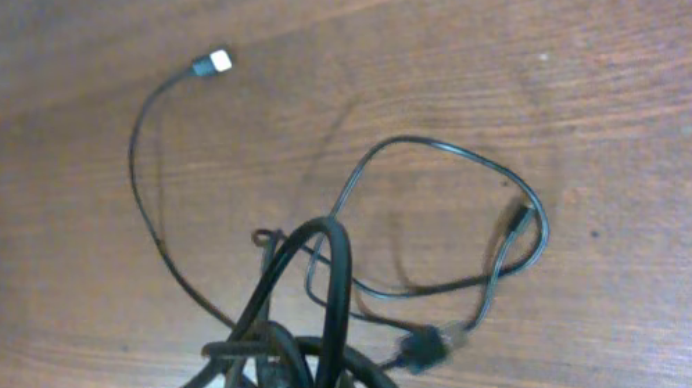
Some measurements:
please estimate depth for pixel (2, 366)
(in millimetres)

About 482 millimeters

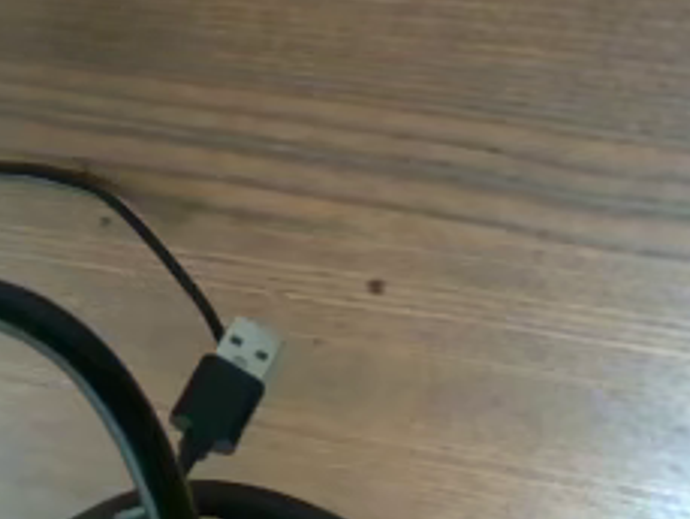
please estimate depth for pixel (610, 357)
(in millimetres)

About 276 millimeters

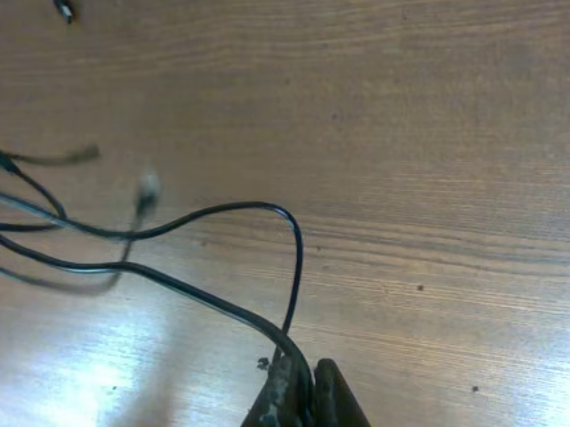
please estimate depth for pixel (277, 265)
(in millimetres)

About 393 millimeters

